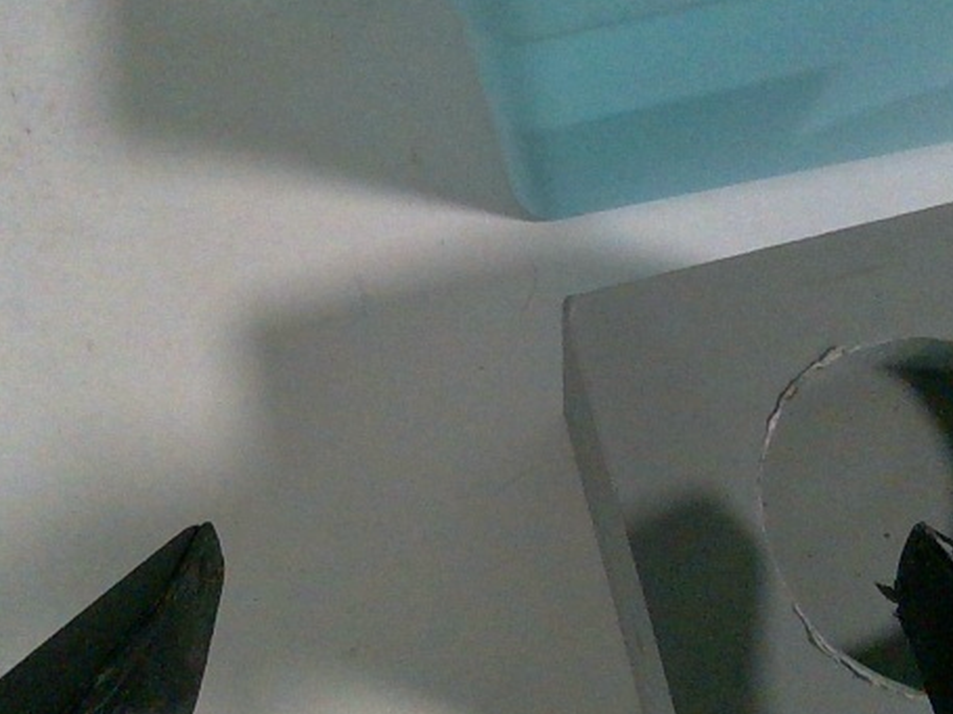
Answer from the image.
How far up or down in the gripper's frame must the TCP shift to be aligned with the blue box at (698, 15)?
Move 4.9 cm up.
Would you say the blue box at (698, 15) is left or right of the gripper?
Easy: right.
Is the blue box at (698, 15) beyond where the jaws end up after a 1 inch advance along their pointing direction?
Yes.
